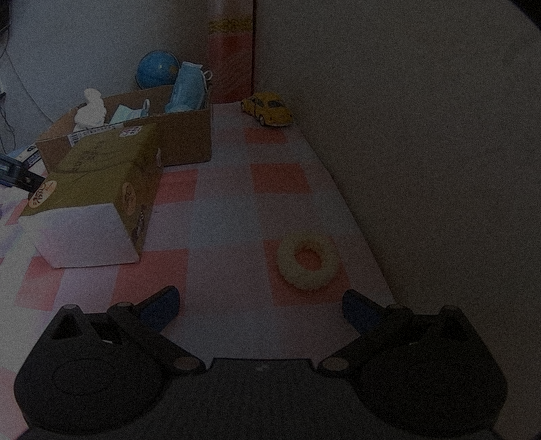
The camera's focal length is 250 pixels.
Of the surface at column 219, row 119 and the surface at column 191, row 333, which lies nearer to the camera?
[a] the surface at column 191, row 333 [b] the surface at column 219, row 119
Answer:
a
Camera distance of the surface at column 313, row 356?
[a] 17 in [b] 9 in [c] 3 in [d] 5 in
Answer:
d
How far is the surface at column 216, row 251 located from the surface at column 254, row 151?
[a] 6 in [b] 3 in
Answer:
a
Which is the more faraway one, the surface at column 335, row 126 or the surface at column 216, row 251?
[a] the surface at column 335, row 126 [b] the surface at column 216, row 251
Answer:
a
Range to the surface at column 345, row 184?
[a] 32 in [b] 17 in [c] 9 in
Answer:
c
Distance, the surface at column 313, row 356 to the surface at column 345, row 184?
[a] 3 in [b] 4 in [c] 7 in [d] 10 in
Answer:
c
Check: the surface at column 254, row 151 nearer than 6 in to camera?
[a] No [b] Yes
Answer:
a
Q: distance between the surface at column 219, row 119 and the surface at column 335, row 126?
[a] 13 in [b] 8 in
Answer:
b
